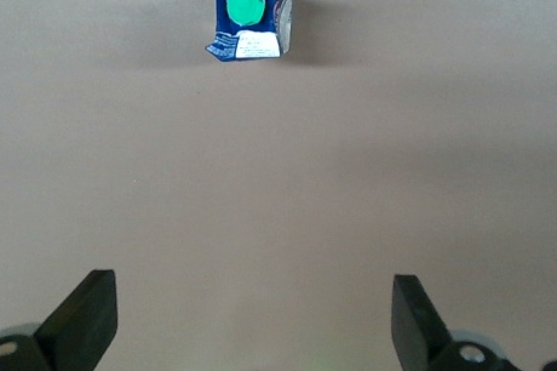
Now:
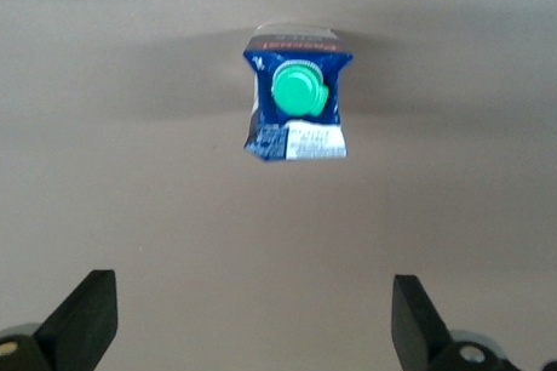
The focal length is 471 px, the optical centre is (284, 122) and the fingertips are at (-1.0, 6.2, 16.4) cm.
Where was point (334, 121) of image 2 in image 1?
[271, 30]
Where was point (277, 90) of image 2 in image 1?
[230, 7]
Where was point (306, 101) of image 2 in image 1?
[250, 14]
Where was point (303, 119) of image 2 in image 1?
[248, 29]
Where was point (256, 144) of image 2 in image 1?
[213, 46]
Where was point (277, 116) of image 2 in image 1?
[230, 28]
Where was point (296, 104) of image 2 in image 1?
[242, 17]
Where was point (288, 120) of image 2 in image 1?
[238, 31]
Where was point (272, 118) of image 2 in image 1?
[226, 29]
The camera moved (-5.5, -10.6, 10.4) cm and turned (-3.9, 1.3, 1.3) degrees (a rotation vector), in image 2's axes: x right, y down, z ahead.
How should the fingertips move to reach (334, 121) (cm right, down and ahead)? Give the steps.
Match in image 1: (271, 30)
Lens distortion: small
Corrected for the turn = (271, 30) rotated by (3.9, -1.3, -1.3) degrees = (258, -3)
Shift in y = -3 - 121 = -124 px
Pixels from centre = -3 - 122 = -125 px
Depth = (focal length · move down - pixels from centre · move ahead) / shift = (471 · (-10.6) - (-125) · 10.4) / (-124) = (-4992.6 - (-1300)) / (-124) = -3692.6 / (-124) = 29.8 cm
Right of the camera = (x - centre x) · depth / focal length = (334 - 284) · 29.8 / 471 = 3.2 cm
Down from the camera = (y - centre y) · depth / focal length = (121 - 122) · 29.8 / 471 = -0.1 cm
Offset = (right, down, depth) - fingertips = (3.2, -0.1, 29.8) - (-1.0, 6.2, 16.4) = (4.2, -6.3, 13.4) cm
Would the fingertips close on that exact spot? no
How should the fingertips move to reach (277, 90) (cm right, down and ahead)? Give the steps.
Match in image 1: (230, 7)
Lens distortion: small
Corrected for the turn = (230, 7) rotated by (3.9, -1.3, -1.3) degrees = (215, -27)
Shift in y = -27 - 90 = -117 px
Pixels from centre = -27 - 122 = -149 px
Depth = (focal length · move down - pixels from centre · move ahead) / shift = (471 · (-10.6) - (-149) · 10.4) / (-117) = (-4992.6 - (-1549.6)) / (-117) = -3443 / (-117) = 29.4 cm
Right of the camera = (x - centre x) · depth / focal length = (277 - 284) · 29.4 / 471 = -0.4 cm
Down from the camera = (y - centre y) · depth / focal length = (90 - 122) · 29.4 / 471 = -2.0 cm
Offset = (right, down, depth) - fingertips = (-0.4, -2.0, 29.4) - (-1.0, 6.2, 16.4) = (0.6, -8.2, 13.0) cm
Would the fingertips close on that exact spot? no
